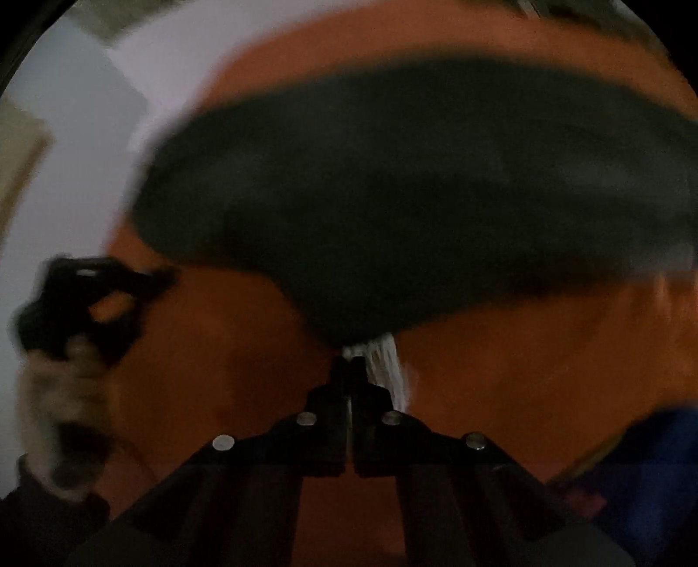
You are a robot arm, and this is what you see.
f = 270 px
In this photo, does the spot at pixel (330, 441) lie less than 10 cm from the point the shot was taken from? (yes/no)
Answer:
yes
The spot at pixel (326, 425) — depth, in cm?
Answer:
8.3 cm
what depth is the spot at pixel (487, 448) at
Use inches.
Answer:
2.5 in
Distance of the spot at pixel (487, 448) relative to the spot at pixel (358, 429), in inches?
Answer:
1.7 in
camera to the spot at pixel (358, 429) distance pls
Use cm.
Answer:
8.2 cm
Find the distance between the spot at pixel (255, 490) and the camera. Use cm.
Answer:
5.2 cm
